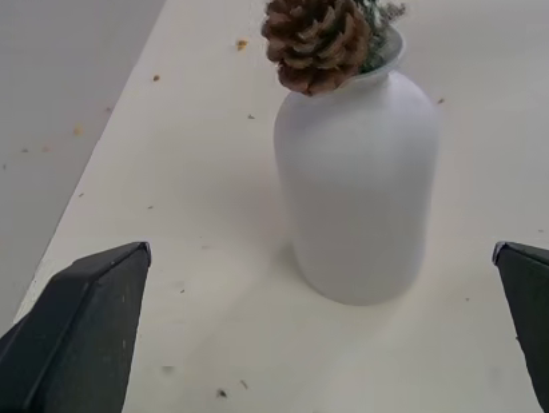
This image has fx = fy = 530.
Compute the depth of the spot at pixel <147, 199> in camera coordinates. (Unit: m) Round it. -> About 0.36 metres
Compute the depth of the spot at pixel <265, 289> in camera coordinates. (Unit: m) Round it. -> About 0.30 metres
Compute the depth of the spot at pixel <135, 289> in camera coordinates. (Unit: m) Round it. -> About 0.09 metres
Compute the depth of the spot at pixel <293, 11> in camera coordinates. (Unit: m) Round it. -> About 0.17 metres
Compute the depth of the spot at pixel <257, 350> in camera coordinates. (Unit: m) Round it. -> About 0.28 metres
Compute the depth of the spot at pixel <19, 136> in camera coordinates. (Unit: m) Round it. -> About 0.43 metres
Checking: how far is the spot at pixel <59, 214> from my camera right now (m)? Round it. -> About 0.37 metres
